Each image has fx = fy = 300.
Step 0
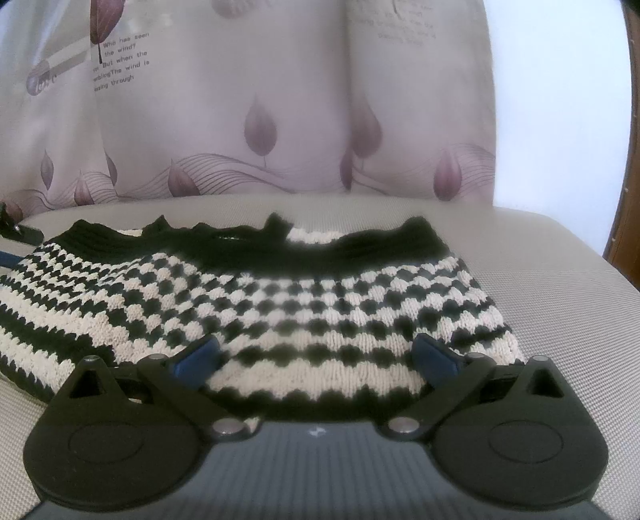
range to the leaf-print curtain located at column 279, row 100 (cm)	37.2
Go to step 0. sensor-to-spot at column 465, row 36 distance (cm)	28.1
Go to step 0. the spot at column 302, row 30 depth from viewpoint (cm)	31.0
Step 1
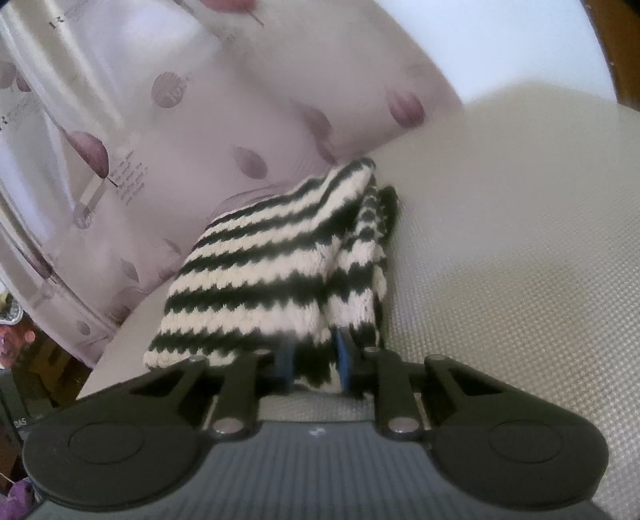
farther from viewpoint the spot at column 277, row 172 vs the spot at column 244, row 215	spot at column 277, row 172
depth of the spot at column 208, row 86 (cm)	43.1
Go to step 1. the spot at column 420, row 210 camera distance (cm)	26.2
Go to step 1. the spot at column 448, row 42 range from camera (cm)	34.9
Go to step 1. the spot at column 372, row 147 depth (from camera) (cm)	48.1
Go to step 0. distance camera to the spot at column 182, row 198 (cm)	43.7
